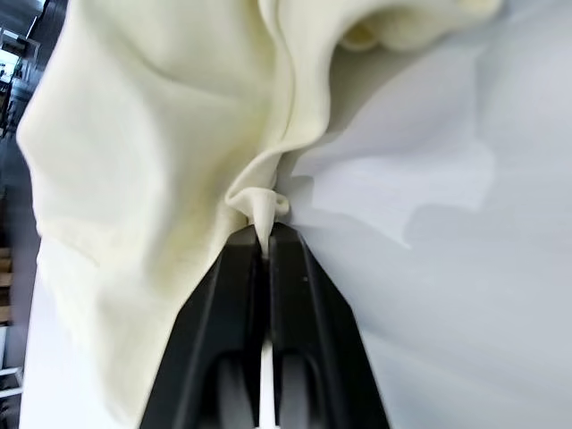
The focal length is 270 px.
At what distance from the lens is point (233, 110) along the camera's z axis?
0.09 m

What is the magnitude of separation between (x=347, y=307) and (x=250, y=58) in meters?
0.07

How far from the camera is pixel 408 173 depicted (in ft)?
0.24

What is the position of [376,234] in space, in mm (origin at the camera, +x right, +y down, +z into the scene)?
(26, 2, 77)

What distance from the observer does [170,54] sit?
0.08m

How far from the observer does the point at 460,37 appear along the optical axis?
2.54 inches

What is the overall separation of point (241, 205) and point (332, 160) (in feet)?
0.10

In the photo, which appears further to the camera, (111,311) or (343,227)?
(111,311)

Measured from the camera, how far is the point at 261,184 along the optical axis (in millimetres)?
88

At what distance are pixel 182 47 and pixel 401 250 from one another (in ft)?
0.27

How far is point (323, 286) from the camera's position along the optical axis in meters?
0.07

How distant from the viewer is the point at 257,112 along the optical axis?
86mm

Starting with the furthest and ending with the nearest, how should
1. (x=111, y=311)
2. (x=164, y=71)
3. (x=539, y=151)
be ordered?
1. (x=111, y=311)
2. (x=164, y=71)
3. (x=539, y=151)

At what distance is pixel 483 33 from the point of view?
0.06 meters

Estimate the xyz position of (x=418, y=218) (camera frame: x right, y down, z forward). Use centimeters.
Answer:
(3.5, -0.2, 7.1)

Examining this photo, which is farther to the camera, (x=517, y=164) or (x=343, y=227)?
(x=343, y=227)

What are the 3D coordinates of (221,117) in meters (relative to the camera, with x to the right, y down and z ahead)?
(-0.020, -0.034, 0.085)

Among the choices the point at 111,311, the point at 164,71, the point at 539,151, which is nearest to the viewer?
the point at 539,151

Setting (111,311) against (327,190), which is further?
(111,311)

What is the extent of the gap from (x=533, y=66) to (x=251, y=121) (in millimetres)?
72

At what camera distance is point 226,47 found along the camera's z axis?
75 millimetres

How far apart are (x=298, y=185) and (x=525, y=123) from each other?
58mm
